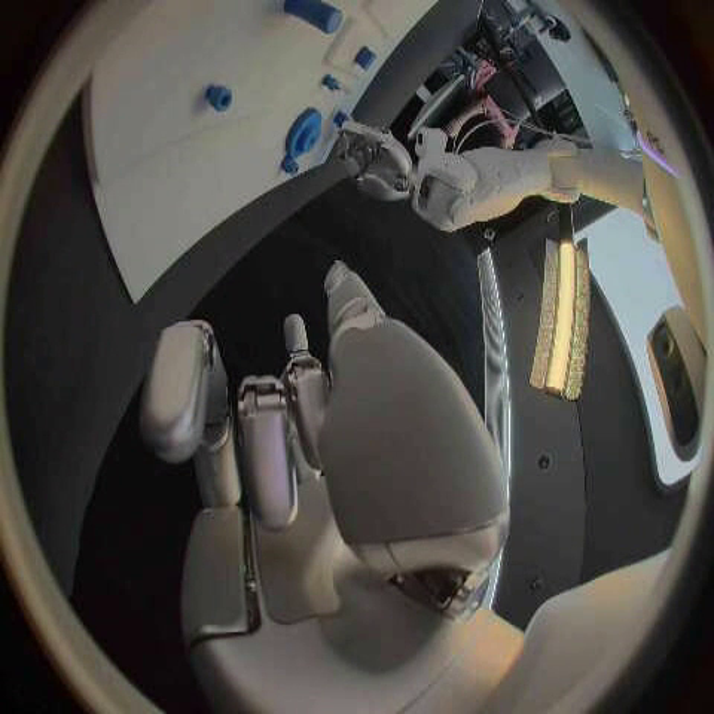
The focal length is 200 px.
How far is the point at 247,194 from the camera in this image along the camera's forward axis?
0.671ft

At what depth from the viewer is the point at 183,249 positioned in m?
0.158

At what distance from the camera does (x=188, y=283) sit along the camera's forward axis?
0.212 metres

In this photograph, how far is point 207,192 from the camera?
0.463 feet

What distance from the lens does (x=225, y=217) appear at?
196 mm

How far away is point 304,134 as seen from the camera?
0.632ft

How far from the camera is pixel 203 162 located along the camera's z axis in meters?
0.111

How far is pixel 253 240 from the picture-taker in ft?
1.080
